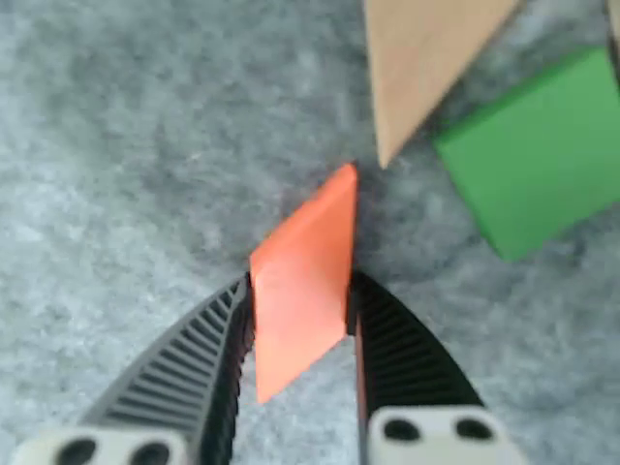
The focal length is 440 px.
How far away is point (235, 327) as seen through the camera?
0.102m

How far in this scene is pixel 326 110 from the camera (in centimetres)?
10.2

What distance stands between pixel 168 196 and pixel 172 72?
0.095ft

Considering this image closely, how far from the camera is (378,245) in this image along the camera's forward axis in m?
0.119

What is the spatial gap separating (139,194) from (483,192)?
0.081 metres

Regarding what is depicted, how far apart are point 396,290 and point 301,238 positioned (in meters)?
0.039

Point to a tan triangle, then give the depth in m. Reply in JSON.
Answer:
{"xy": [426, 58], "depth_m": 0.088}

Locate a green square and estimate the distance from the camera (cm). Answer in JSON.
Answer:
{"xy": [538, 178], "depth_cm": 9.9}

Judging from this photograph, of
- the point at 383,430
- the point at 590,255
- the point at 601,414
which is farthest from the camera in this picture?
the point at 601,414

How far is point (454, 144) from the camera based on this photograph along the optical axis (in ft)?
0.314

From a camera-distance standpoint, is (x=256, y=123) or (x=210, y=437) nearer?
(x=210, y=437)

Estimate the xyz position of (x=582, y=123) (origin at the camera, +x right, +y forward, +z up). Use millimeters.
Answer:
(60, 94, 22)

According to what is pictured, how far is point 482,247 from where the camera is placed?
4.67 inches

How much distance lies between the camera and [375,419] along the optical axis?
73 millimetres

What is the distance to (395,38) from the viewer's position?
87 mm

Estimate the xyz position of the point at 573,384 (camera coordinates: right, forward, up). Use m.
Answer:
(0.087, 0.141, -0.050)

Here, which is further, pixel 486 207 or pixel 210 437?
pixel 486 207

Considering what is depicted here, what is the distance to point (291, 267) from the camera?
10.6cm

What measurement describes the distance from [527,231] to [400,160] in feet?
0.112
